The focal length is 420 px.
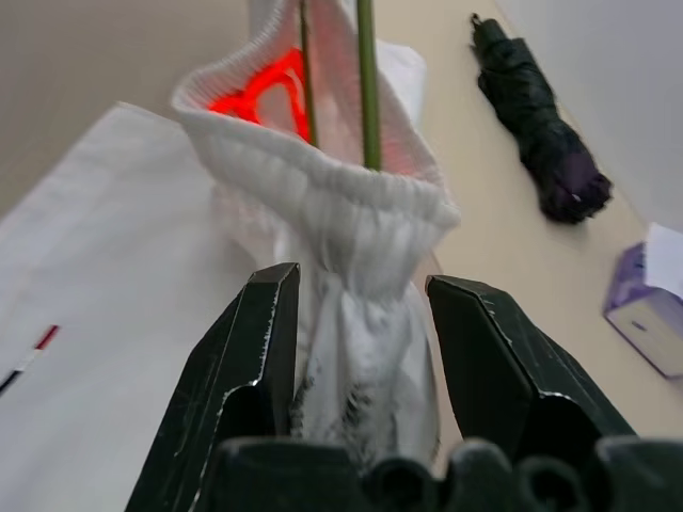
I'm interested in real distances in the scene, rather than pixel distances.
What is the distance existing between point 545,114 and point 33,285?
20.21 inches

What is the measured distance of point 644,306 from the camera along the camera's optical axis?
0.403 meters

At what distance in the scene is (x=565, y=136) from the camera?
47.1 centimetres

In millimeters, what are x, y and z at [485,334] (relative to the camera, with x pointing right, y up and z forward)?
(25, -14, 72)

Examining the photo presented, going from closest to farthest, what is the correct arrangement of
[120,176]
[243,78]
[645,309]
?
[243,78] < [120,176] < [645,309]

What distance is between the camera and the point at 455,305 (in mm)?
83

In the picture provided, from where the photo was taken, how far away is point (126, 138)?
10.59 inches

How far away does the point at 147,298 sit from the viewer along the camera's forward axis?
0.726 ft

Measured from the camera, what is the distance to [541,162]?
1.559 feet

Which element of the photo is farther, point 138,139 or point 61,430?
point 138,139

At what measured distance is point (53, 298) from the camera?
202 mm

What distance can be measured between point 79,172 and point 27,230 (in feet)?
0.155

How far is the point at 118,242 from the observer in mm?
232

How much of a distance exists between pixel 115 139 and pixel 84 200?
51mm

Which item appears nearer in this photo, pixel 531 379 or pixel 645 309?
pixel 531 379

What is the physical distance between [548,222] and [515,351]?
1.483 feet

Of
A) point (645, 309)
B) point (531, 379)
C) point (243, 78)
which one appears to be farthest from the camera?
point (645, 309)

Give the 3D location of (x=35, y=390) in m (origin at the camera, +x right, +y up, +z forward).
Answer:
(-0.130, -0.059, 0.180)

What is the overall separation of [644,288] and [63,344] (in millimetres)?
465

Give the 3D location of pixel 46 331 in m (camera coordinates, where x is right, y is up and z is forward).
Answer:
(-0.134, -0.036, 0.194)

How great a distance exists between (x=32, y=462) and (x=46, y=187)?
141 millimetres

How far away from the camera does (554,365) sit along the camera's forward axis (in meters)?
0.064

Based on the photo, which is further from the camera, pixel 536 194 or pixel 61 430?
pixel 536 194
